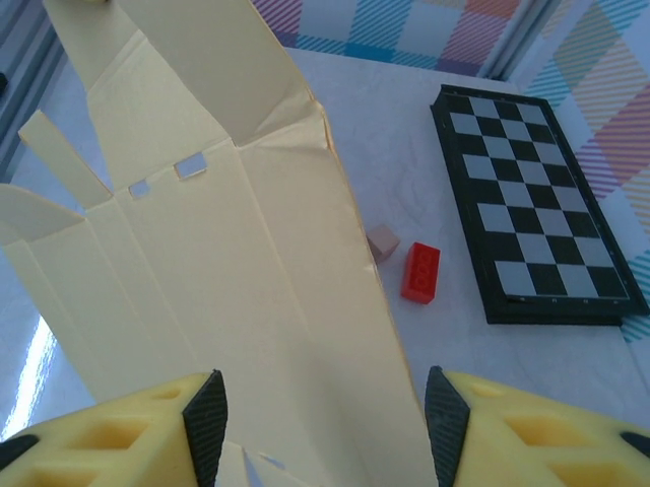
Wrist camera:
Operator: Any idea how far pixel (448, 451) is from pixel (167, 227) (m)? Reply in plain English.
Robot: Best guess: 0.128 m.
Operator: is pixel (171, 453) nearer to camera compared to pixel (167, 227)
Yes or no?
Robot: Yes
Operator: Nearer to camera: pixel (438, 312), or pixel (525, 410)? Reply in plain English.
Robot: That's pixel (525, 410).
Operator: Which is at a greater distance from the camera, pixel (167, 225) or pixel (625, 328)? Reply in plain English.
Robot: Pixel (625, 328) is the farther one.
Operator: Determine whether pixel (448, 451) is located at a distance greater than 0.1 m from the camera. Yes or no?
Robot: No
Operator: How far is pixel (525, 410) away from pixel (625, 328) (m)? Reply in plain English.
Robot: roughly 0.522 m
